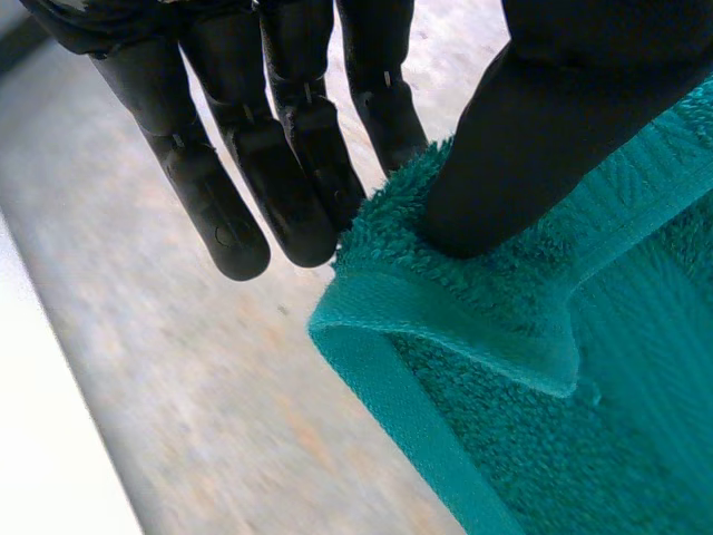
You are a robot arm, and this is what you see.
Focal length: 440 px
Question: depth from camera for pixel (299,294)
Measure in meters. A rough figure will do. Answer in a sentence.
Answer: Pixel (299,294) sits about 0.59 m away.

Question: Where along the depth axis is pixel (50,90), counting from the camera? Measure in meters. A rough figure will do. Answer in a sentence.
Answer: It's 0.94 m away.

Question: Determine whether pixel (101,402) is positioned at a distance of less than 0.33 m from the camera. Answer yes or no.
Answer: no

Question: What's the camera's distance to pixel (91,388)? Measure in meters. A rough figure will do. Answer in a sentence.
Answer: That's 0.62 m.

Question: Find the distance between pixel (137,470) and the camera. Measure in meters. A rough figure will do. Tell me briefly.
Answer: 0.55 m, roughly.

